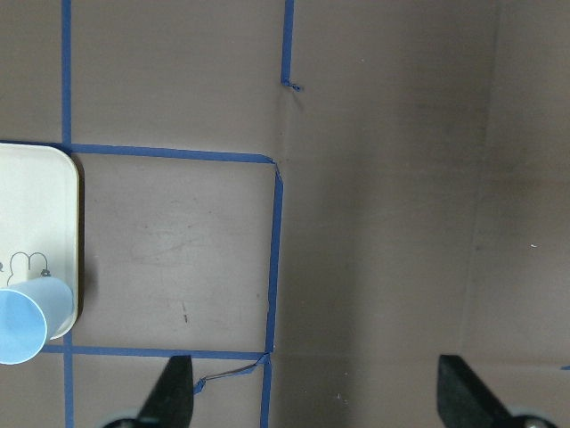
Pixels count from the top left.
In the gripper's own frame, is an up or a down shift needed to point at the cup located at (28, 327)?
Down
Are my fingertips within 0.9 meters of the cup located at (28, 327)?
Yes
